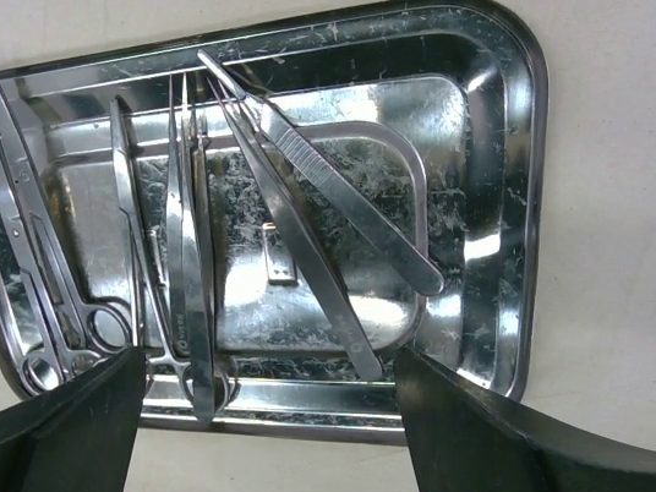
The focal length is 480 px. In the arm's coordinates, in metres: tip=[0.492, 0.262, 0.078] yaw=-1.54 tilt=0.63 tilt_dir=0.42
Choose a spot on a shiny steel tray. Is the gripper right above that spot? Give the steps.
Shiny steel tray: at (433, 86)
Going straight down, the gripper lands at: (306, 307)
Gap right in the image ≈ 0.043 m
Gap up in the image ≈ 0.084 m
Image right, in the arm's axes = (cos(yaw), sin(yaw)) = (cos(-1.54), sin(-1.54)) = (0.031, -1.000)
Image up, in the arm's axes = (-sin(yaw), cos(yaw)) = (1.000, 0.031)
Move = gap right × image right + gap up × image up = 0.043 × (0.031, -1.000) + 0.084 × (1.000, 0.031) = (0.085, -0.040) m
Goal = tip + move = (0.492, 0.262) + (0.085, -0.040) = (0.577, 0.222) m
Distance to move = √(0.085² + (-0.040)²) = 0.094 m
Lined up (within 0.02 m)? 0.094 ≥ 0.02, so no
